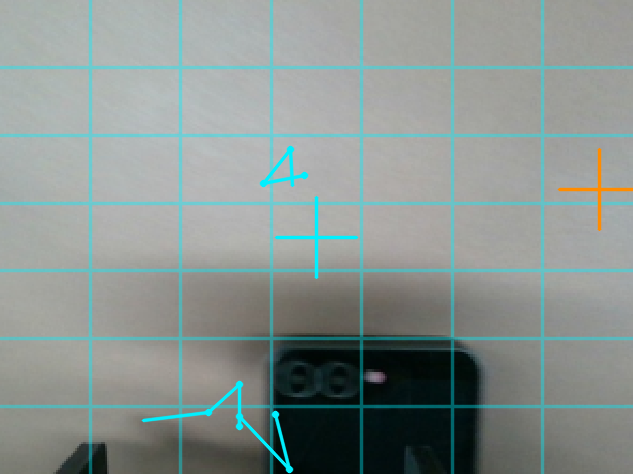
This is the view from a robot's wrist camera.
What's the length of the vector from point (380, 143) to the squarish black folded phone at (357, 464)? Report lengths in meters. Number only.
0.103
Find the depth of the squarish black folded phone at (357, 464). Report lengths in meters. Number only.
0.152
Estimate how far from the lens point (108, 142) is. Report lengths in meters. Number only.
0.167
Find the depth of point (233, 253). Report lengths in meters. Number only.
0.171
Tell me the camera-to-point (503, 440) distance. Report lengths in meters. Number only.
0.178
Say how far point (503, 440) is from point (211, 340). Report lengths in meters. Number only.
0.109
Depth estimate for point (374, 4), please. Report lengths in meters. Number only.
0.169
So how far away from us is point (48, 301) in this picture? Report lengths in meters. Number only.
0.169
